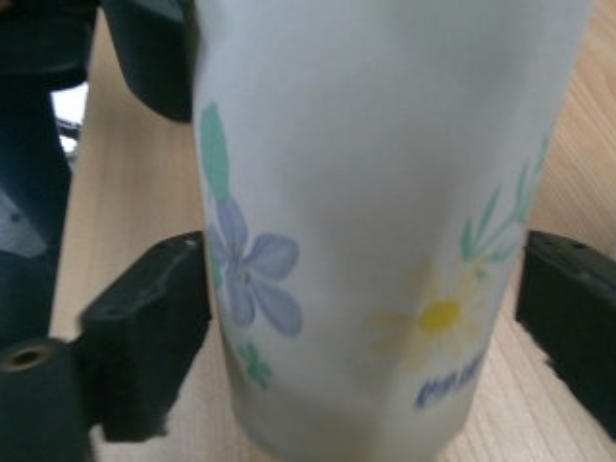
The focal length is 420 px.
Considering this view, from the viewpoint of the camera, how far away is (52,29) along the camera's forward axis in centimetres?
36.4

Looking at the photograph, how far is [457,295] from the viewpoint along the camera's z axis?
70mm

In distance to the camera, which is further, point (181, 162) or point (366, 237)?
point (181, 162)

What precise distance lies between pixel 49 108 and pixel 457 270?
0.426 meters

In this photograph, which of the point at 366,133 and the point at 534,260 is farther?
the point at 534,260

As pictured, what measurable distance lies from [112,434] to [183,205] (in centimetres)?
17.8

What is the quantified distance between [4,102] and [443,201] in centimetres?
41.7

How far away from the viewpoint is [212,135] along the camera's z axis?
67 mm

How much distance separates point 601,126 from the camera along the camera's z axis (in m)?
0.226

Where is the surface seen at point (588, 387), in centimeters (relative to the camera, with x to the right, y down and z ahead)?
(5.1, 2.8, 7.3)

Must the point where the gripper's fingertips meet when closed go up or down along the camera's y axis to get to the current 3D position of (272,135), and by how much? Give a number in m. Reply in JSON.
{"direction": "up", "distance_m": 0.020}

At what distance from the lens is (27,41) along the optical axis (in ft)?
1.153

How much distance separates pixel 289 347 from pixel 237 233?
23mm

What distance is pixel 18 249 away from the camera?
1.138 m

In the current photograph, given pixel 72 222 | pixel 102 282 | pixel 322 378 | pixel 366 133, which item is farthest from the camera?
pixel 72 222

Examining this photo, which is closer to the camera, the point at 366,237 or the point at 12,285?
the point at 366,237

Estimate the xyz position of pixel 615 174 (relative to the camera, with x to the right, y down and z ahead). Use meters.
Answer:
(0.158, -0.029, 0.206)

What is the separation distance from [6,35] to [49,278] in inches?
8.30

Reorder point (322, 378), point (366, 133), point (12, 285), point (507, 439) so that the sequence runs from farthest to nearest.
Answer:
point (12, 285), point (507, 439), point (322, 378), point (366, 133)

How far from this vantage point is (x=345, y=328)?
0.072 metres

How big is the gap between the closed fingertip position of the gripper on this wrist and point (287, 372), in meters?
0.041

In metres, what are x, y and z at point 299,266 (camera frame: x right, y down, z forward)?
(-0.001, 0.006, 0.068)

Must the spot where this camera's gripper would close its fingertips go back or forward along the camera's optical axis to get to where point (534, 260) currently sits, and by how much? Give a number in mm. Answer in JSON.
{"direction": "back", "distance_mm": 27}

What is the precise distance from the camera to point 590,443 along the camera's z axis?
14.3 centimetres

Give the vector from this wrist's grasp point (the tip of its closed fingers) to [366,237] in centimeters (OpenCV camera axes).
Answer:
(-0.5, -0.5, -5.0)

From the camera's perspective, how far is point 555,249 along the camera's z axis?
0.276ft
